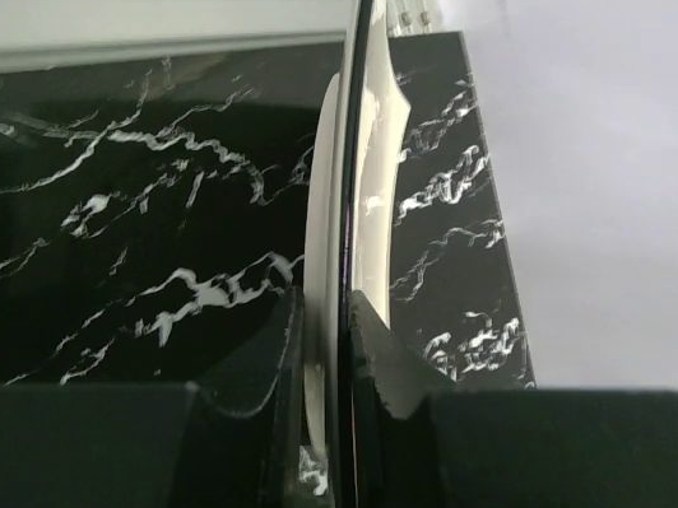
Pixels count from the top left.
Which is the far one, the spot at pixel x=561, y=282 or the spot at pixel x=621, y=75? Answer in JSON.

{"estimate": "spot at pixel x=561, y=282"}

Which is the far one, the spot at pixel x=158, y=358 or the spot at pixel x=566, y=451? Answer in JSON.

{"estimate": "spot at pixel x=158, y=358"}

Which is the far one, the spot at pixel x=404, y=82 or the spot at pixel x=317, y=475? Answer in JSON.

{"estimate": "spot at pixel x=404, y=82"}

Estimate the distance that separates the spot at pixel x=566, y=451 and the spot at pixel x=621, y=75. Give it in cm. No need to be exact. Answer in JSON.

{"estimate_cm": 40}

